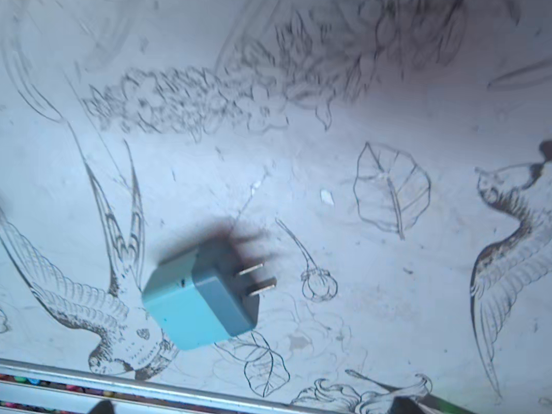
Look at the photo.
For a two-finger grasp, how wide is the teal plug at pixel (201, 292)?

5.1 cm

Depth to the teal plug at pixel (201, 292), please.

16.2 cm

